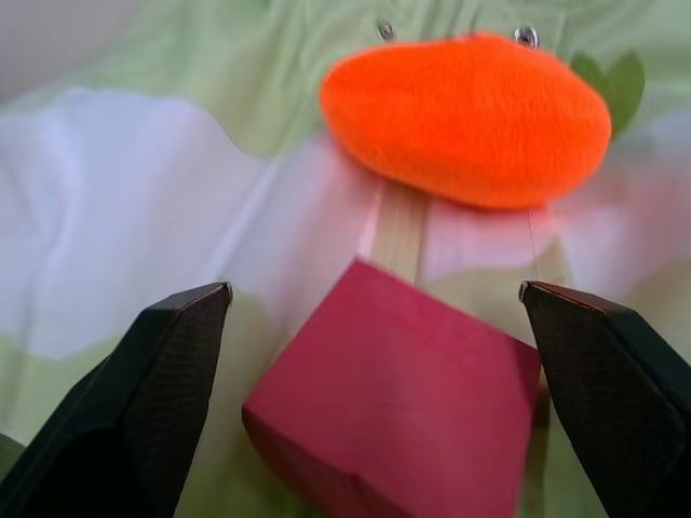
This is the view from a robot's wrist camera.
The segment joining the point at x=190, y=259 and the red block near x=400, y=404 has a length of nine centimetres.
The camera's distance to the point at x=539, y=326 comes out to nine centimetres.
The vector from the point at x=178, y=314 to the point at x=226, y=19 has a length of twenty centimetres.
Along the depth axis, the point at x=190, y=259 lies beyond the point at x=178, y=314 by six centimetres.
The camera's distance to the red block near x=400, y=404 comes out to eight centimetres.
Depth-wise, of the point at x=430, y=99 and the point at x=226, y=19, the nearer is the point at x=430, y=99.
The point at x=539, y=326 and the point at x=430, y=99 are seven centimetres apart.
